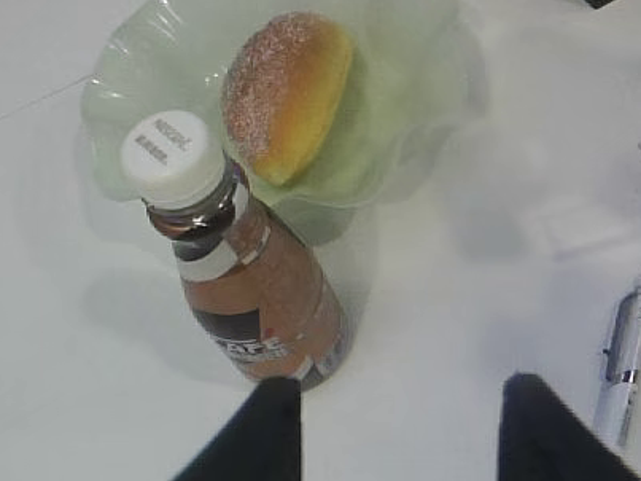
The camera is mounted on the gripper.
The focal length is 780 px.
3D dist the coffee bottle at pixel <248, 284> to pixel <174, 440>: 123 mm
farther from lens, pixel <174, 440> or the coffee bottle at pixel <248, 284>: pixel <174, 440>
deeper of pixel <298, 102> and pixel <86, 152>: pixel <86, 152>
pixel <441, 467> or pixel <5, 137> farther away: pixel <5, 137>
